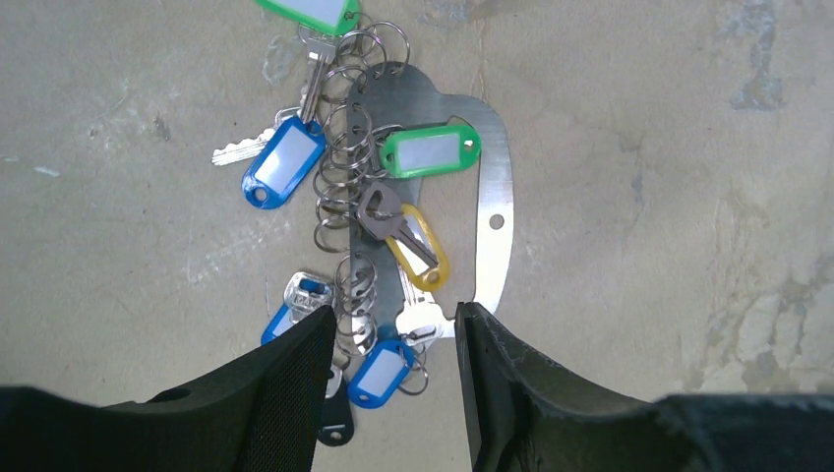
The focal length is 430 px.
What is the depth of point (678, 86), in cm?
21.9
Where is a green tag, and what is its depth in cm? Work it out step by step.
Location: (439, 149)
Edge pixels: (381, 158), (480, 143)
Apparent span = sqrt((480 - 381)^2 + (158 - 143)^2) = 100 px
Real span: about 4.9 cm
Depth = focal length * real span / apparent span = 430 * 4.9 / 100 = 21.1 cm
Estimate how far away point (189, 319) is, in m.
0.209
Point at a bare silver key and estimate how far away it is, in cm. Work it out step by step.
Location: (381, 218)
Edge pixels: (364, 195), (435, 266)
Apparent span = sqrt((435 - 364)^2 + (266 - 195)^2) = 100 px
Real span: about 5.1 cm
Depth = focal length * real span / apparent span = 430 * 5.1 / 100 = 21.9 cm
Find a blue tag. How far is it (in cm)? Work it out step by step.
Location: (285, 161)
Edge pixels: (252, 204), (314, 122)
Apparent span = sqrt((314 - 252)^2 + (204 - 122)^2) = 103 px
Real span: about 4.8 cm
Depth = focal length * real span / apparent span = 430 * 4.8 / 103 = 20.0 cm
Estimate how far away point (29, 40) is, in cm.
17.7
